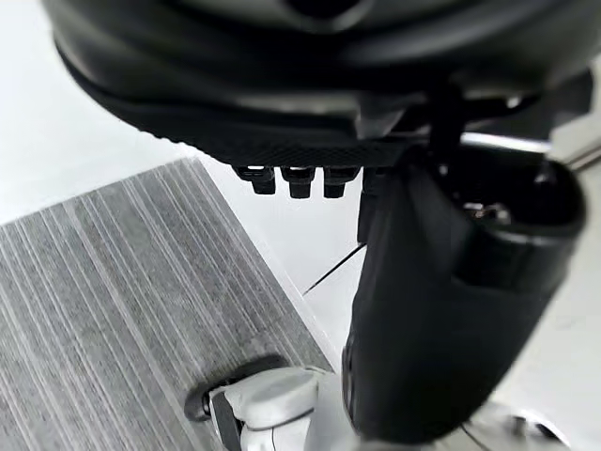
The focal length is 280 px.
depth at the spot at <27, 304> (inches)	18.9
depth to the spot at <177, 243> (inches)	22.7
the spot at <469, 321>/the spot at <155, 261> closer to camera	spot at <469, 321>
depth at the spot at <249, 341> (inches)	21.8
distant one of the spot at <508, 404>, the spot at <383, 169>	spot at <508, 404>
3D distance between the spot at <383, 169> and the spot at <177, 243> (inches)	23.1
